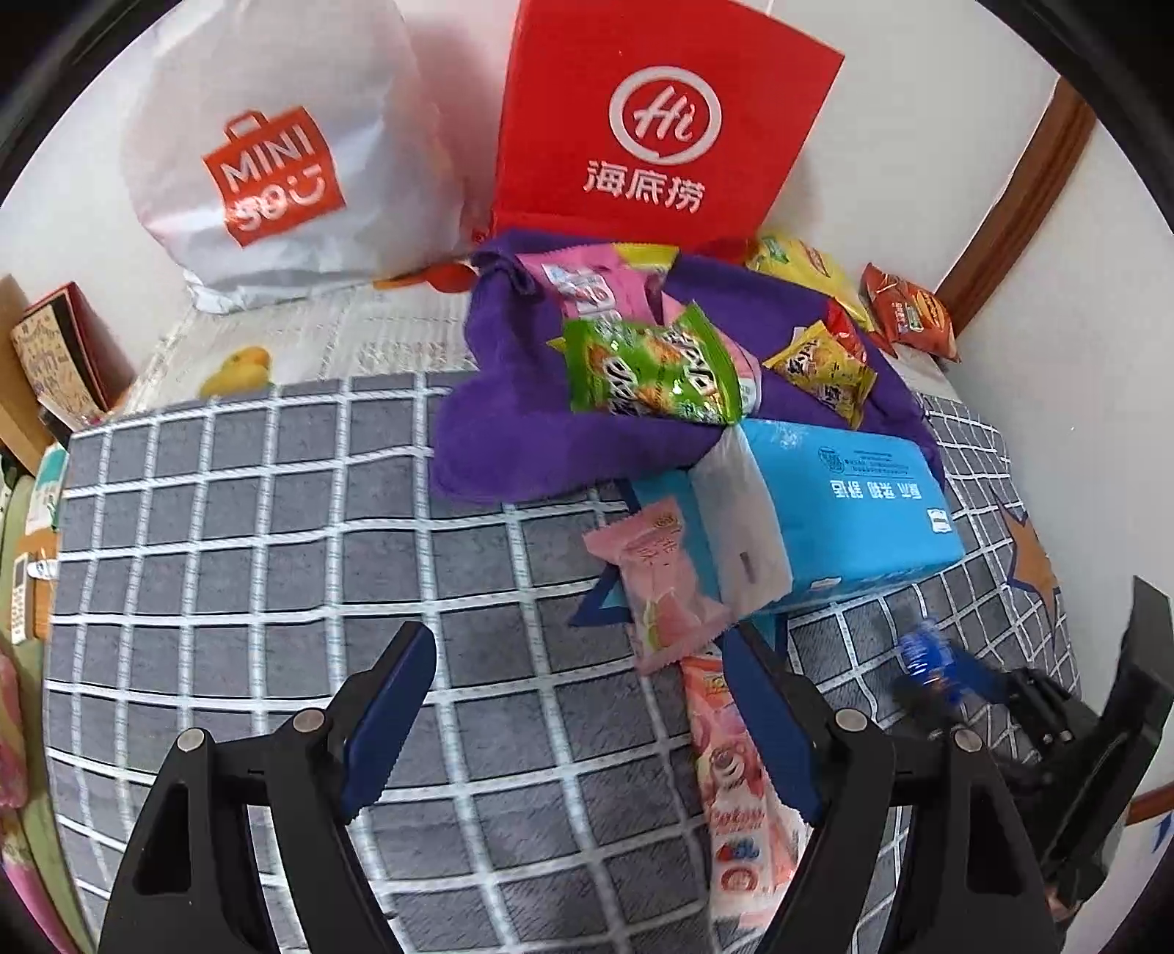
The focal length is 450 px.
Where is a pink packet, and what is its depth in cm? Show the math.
Position in the image: (674, 617)
Edge pixels: (628, 516), (690, 654)
Span in pixels = sqrt((690 - 628)**2 + (654 - 516)**2) = 151 px
True span ~ 6.7 cm
Depth = focal length * true span / span in pixels = 450 * 6.7 / 151 = 20.0 cm
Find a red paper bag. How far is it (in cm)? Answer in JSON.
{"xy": [613, 133], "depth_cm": 23.9}
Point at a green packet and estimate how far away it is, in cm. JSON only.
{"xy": [621, 365], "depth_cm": 18.8}
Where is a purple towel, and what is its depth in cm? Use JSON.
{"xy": [511, 442], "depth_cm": 19.4}
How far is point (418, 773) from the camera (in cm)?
14.4
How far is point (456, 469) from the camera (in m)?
0.203
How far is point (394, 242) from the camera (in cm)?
26.5
